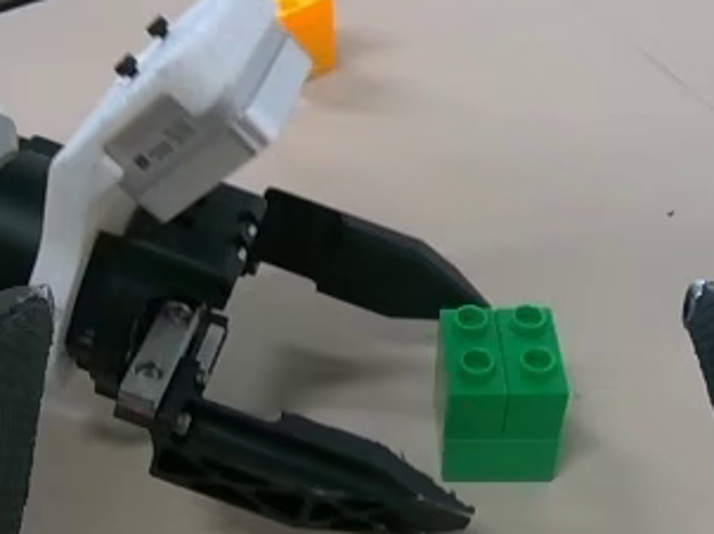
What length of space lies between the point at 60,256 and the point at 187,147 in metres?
0.038

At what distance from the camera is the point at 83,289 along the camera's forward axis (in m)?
0.213

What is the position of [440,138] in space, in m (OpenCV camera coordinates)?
(0.033, -0.052, 0.379)

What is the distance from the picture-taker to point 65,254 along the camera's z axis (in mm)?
201

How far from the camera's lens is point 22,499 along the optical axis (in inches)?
3.45

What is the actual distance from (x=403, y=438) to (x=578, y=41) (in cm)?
25.4

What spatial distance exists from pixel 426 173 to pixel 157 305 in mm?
164

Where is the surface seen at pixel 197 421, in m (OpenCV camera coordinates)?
(-0.038, 0.036, 0.219)

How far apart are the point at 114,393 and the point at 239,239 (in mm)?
49

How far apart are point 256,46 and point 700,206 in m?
0.211

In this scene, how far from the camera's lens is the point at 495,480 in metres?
0.252

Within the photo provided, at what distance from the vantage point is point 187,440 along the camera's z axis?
21.7 centimetres

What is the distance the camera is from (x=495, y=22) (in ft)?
1.499

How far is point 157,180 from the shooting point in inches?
7.91

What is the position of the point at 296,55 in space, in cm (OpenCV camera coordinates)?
(-1.4, -4.8, 21.0)

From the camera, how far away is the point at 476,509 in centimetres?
24.4

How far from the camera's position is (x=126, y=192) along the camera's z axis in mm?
204
